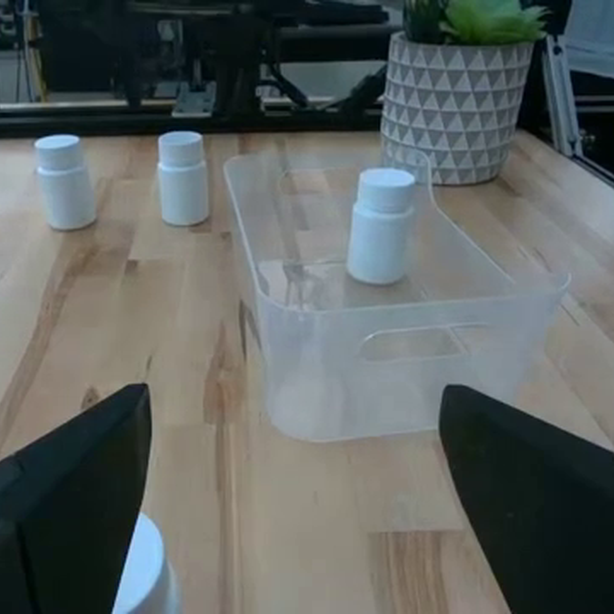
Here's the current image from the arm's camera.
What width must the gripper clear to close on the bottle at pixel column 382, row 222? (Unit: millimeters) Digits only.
41

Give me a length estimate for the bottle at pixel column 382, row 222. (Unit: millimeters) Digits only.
84

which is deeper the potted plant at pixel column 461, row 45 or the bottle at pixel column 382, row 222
potted plant

